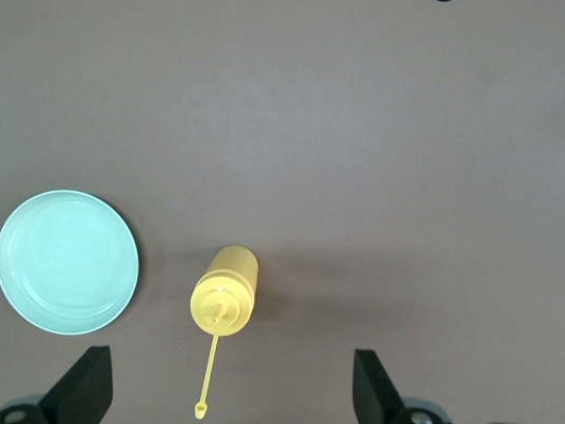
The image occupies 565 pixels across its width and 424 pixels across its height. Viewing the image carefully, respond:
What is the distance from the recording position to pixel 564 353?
1.874 feet

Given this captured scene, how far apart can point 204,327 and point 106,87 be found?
0.357 meters

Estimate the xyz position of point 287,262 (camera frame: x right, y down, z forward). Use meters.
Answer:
(0.007, 0.069, 0.563)

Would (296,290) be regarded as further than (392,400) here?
Yes

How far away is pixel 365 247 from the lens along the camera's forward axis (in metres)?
0.560

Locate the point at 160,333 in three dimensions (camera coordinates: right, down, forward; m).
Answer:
(-0.173, 0.172, 0.574)

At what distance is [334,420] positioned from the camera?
1.905ft

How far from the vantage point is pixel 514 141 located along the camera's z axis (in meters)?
0.549

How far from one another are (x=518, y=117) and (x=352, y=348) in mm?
377

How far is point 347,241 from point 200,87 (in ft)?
0.935

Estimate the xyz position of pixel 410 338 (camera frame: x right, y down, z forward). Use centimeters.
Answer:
(17.4, 17.2, 57.0)

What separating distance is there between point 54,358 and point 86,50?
43.8cm

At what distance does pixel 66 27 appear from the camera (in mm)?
541

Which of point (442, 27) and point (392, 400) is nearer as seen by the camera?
point (392, 400)

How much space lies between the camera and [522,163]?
0.551 metres

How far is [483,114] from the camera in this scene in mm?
547

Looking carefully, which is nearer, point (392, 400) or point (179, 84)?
point (392, 400)

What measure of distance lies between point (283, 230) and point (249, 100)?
0.180 m

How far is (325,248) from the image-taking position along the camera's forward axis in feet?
1.841

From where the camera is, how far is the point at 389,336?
22.43 inches

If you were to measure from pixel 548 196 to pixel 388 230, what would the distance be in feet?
0.699
